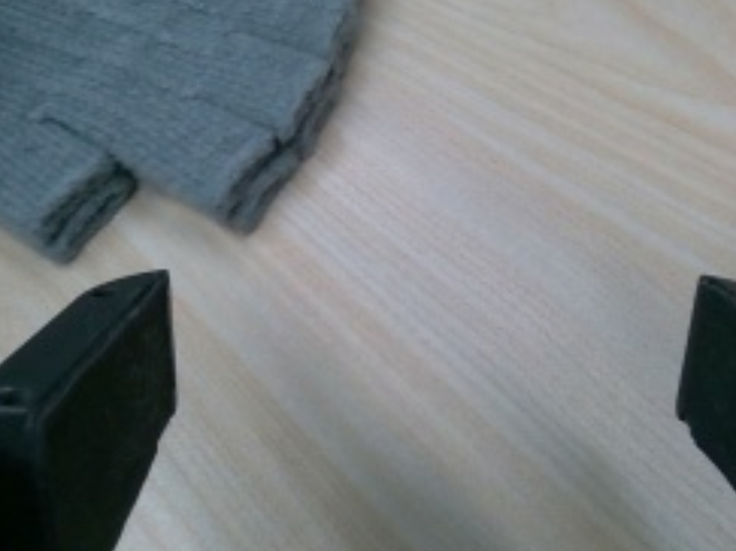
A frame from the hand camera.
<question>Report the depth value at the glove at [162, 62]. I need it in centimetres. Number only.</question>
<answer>17.4</answer>
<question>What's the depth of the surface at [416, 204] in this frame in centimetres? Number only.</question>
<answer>15.8</answer>
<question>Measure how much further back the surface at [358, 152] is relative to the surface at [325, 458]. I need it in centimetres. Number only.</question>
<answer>3.6</answer>
